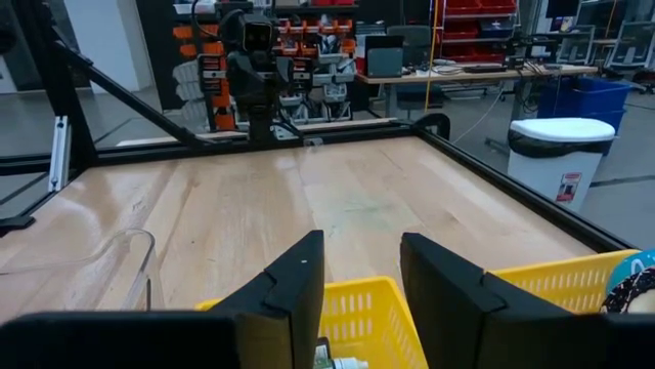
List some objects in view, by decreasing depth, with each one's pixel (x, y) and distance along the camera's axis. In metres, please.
1. red storage bin: [457, 53], 4.504 m
2. red storage bin: [452, 30], 4.413 m
3. black office chair: [418, 39], 2.747 m
4. blue plastic bin: [580, 96], 2.599 m
5. orange storage bin: [348, 46], 2.290 m
6. orange storage bin: [343, 26], 2.271 m
7. white trash can: [559, 159], 1.587 m
8. clear plastic container: [122, 273], 0.369 m
9. yellow plastic basket: [575, 285], 0.279 m
10. yellow plastic basket: [369, 321], 0.274 m
11. blue round object: [636, 263], 0.257 m

